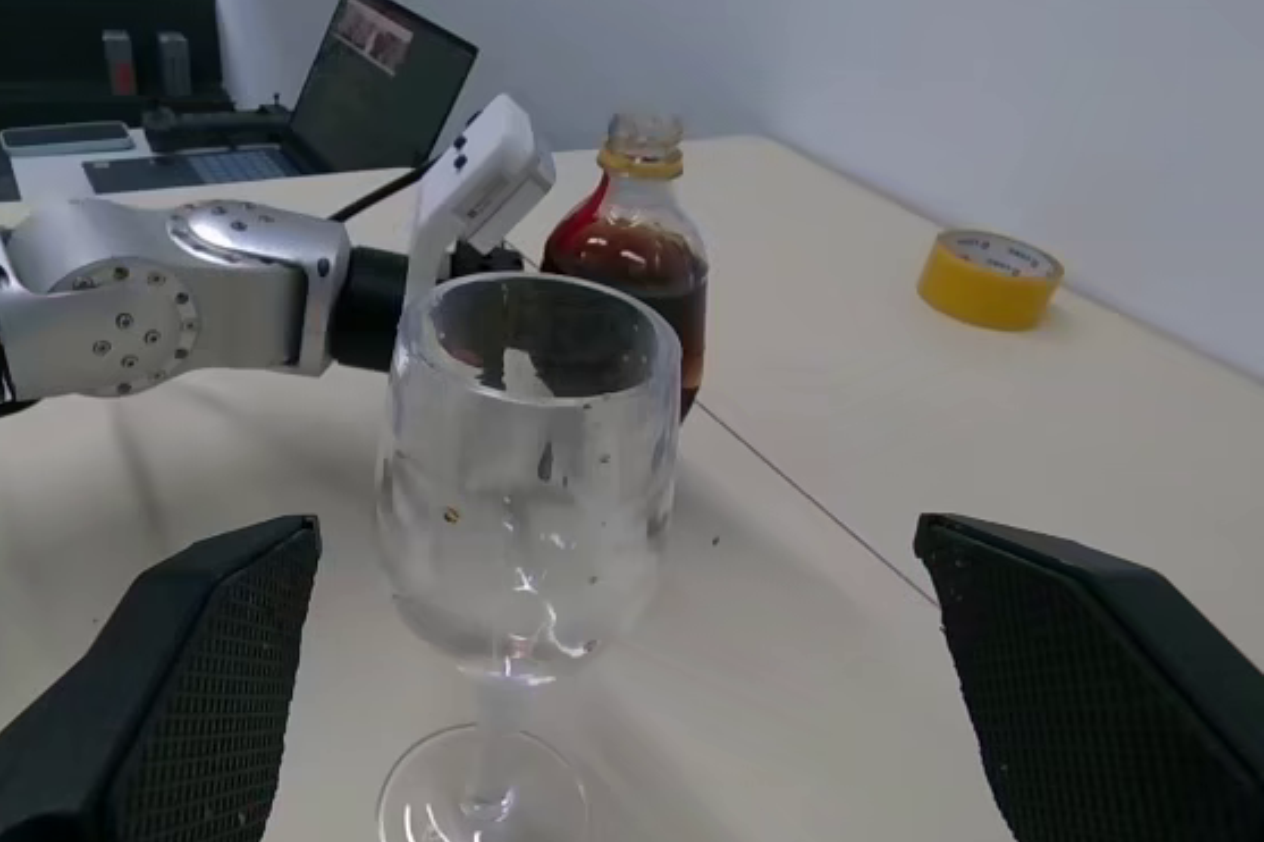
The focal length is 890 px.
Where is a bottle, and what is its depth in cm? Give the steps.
Location: (634, 255)
Endpoints: (543, 260), (709, 267)
Span in the image = √((709 − 543)² + (267 − 260)²) = 166 px
Real span ≈ 6.3 cm
Depth = focal length × real span / span in the image = 890 × 6.3 / 166 = 33.8 cm
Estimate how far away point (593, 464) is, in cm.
17.6
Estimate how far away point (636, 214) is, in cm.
32.7
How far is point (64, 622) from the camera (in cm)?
31.9
